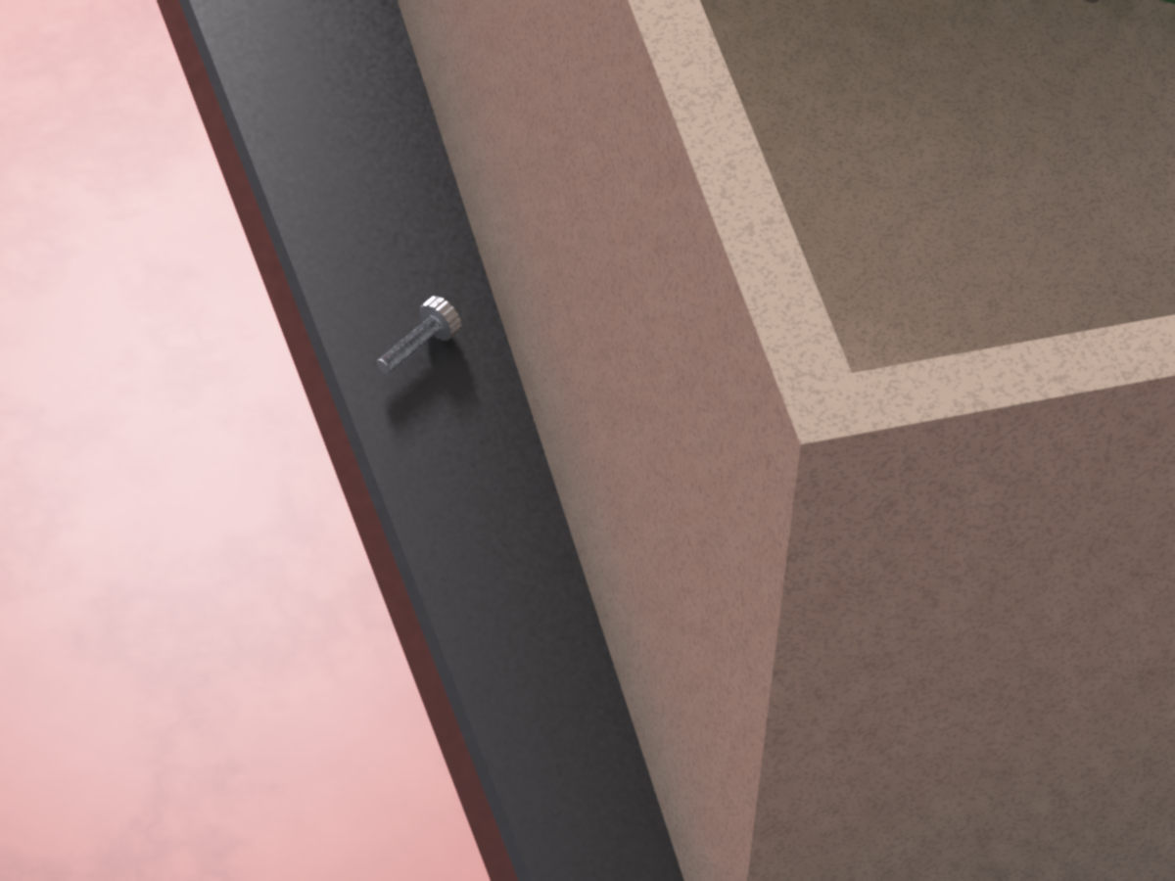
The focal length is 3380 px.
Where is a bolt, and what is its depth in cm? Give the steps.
Pixel: (432, 325)
Edges: (380, 368), (453, 307)
Apparent span = sqrt((453 - 380)^2 + (368 - 307)^2) = 95 px
Physical span: about 2.2 cm
Depth = focal length * physical span / apparent span = 3380 * 2.2 / 95 = 78.3 cm
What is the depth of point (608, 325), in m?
0.631
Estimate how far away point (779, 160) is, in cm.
77.6
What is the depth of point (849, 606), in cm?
54.1
